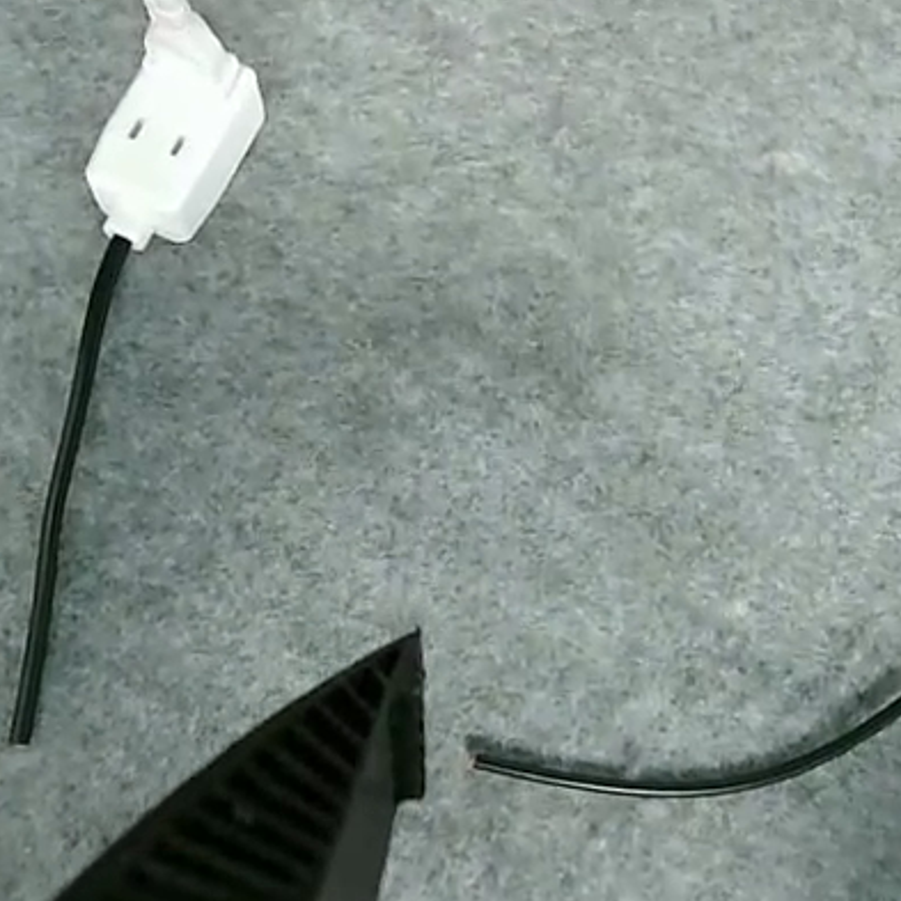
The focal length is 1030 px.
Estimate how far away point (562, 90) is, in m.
0.30
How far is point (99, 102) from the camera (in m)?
0.29
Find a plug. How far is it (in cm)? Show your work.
Pixel: (179, 131)
Endpoints: (149, 238), (206, 26)
Size in pixels = √((206 - 149)² + (238 - 26)²) = 220 px
True size ≈ 5.3 cm
Depth = focal length × true size / size in pixels = 1030 × 5.3 / 220 = 24.8 cm
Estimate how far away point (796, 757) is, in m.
0.25
